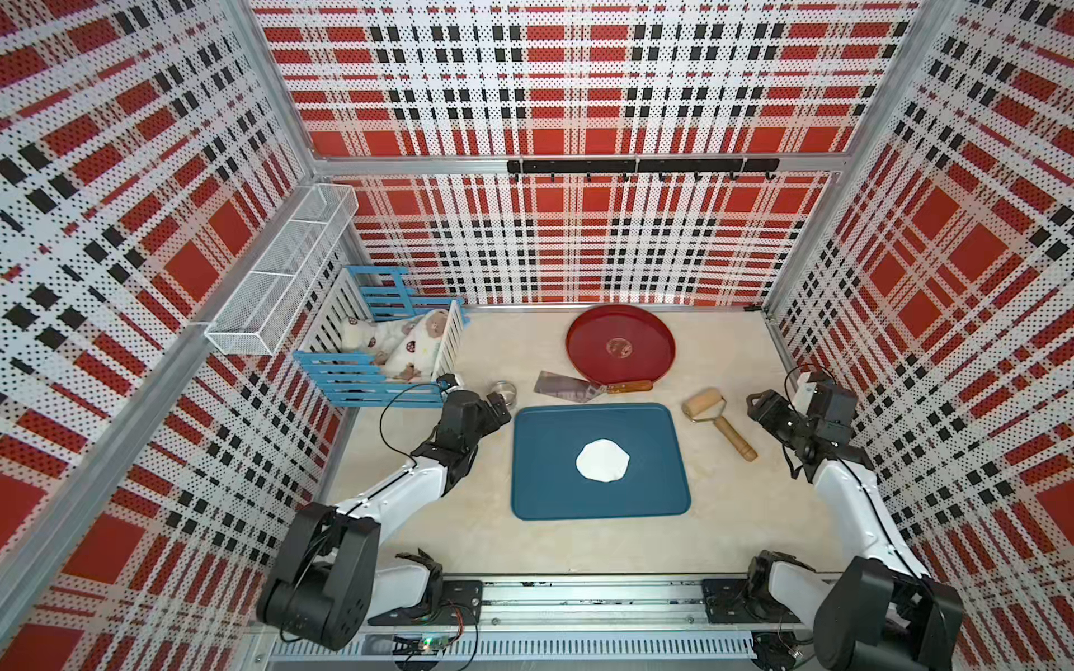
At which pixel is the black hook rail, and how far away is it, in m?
(731, 166), 0.905 m
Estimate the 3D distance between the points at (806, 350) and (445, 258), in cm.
103.2
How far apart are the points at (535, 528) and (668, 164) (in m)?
0.832
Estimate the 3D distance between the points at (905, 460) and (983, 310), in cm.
32.1
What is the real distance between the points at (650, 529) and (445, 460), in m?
0.461
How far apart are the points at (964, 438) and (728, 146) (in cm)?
70.7
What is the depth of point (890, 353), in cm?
83.0
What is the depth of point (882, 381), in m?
0.854
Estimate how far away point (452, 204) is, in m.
1.024
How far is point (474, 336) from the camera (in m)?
1.169
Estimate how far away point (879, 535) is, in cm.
45.4
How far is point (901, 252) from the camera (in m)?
0.808
